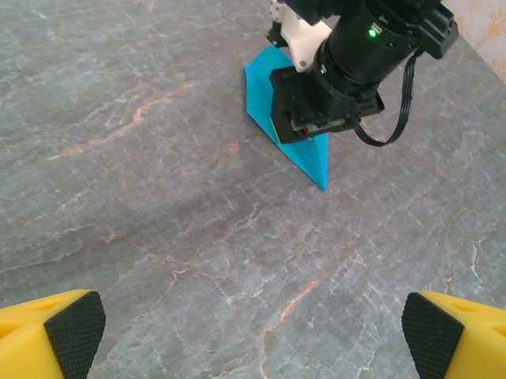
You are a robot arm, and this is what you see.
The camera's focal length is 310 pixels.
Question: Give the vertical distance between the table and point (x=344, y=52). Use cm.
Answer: 15.8

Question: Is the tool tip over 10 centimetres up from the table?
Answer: yes

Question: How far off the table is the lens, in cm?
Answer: 28.8

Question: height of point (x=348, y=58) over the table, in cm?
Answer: 15.7

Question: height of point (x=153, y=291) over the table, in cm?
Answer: 0.0

